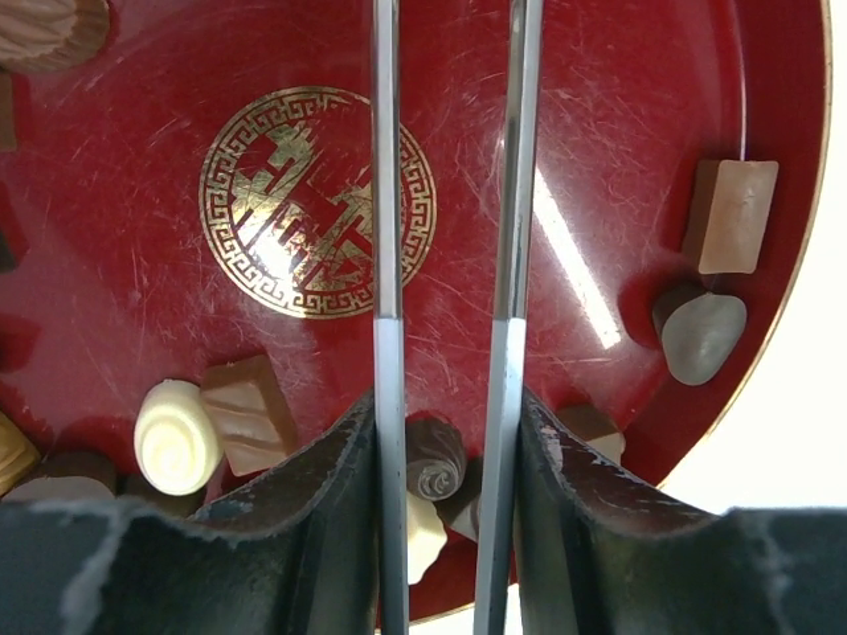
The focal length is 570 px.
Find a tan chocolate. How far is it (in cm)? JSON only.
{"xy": [733, 185], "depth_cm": 17.6}
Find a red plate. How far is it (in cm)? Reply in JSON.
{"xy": [172, 135], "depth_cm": 15.9}
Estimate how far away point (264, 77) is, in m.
0.16
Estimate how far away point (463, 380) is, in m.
0.20
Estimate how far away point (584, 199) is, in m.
0.19
